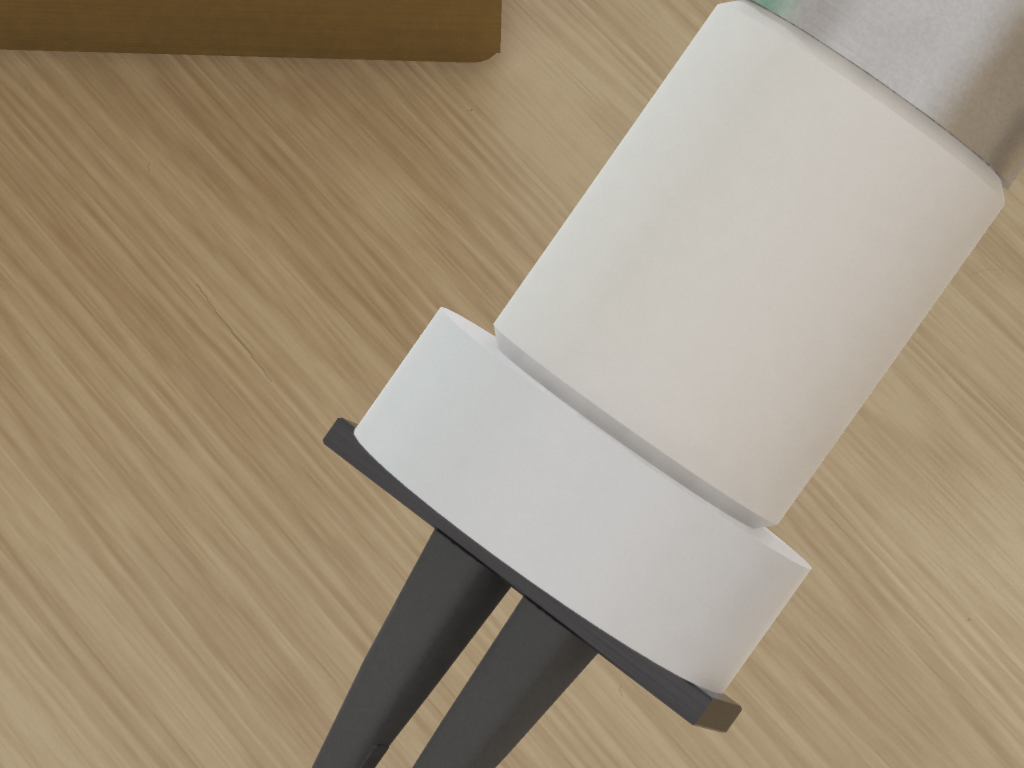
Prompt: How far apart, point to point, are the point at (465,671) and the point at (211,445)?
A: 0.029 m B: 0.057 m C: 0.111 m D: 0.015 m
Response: C

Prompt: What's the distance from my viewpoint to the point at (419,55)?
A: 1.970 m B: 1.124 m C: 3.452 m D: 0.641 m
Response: B

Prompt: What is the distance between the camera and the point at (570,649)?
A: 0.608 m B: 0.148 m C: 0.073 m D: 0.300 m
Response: A

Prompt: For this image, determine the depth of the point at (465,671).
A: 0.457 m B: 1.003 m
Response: B

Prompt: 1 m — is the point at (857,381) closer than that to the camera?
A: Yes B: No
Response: A

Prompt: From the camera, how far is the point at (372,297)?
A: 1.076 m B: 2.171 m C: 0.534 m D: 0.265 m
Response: A

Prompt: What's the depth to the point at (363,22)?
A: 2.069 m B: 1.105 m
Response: B

